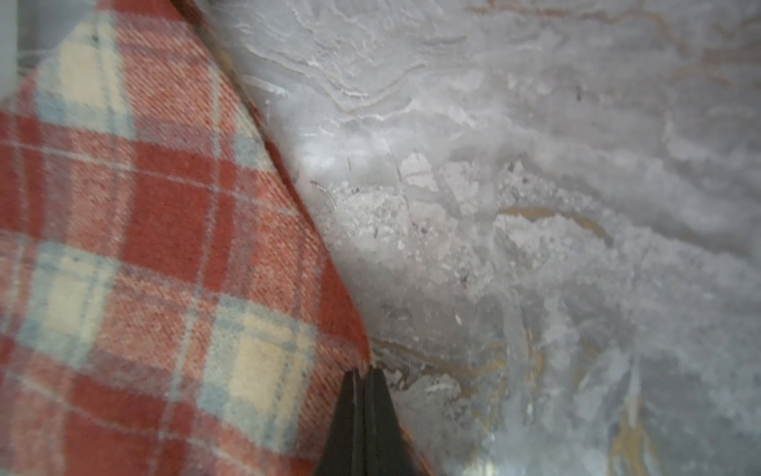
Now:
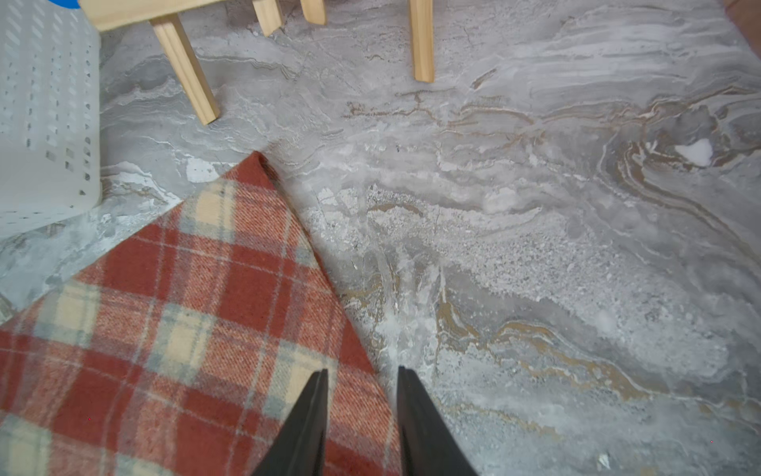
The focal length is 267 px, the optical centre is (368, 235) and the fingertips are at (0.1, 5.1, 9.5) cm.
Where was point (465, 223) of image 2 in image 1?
[704, 279]
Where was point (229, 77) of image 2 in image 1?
out of view
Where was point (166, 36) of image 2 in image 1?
out of view
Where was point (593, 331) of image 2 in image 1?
out of view
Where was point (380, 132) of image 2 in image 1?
[545, 53]
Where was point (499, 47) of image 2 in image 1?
out of view
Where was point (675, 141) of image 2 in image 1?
out of view
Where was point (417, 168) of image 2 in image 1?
[615, 142]
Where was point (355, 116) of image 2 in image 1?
[496, 10]
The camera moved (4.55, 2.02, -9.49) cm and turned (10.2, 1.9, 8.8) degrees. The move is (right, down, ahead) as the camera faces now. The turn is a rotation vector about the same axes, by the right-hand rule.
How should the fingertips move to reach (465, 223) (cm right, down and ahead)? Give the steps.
Same point in image 1: (704, 279)
Lens distortion: small
Corrected for the turn = (704, 279) rotated by (-10.2, -1.9, -8.8) degrees = (697, 275)
Disparity in x = 697 - 465 = 232 px
Pixels from centre = 697 - 368 = 329 px
Depth = (focal length * move right - pixels from centre * move ahead) / disparity = (267 * 4.55 - 329 * (-9.49)) / 232 = (1214.85 - (-3122.21)) / 232 = 4337.06 / 232 = 18.7 cm
Right of the camera = (x - centre x) * depth / focal length = (465 - 368) * 18.7 / 267 = 6.8 cm
Down from the camera = (y - centre y) * depth / focal length = (223 - 235) * 18.7 / 267 = -0.8 cm
Offset = (right, down, depth) - fingertips = (6.8, -0.8, 18.7) - (0.1, 5.1, 9.5) = (6.7, -5.9, 9.2) cm
Is that point where the fingertips would close? no
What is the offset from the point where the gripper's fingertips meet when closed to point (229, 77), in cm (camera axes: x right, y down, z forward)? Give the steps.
Same point in image 1: out of view, so can't triangulate
Depth ~ 24.0 cm
Right of the camera ~ -12.5 cm
Down from the camera ~ -13.2 cm
Offset = (right, down, depth) - fingertips = (-12.5, -13.2, 24.0) - (0.1, 5.1, 9.5) = (-12.6, -18.3, 14.5) cm
Is that point where the fingertips would close? no
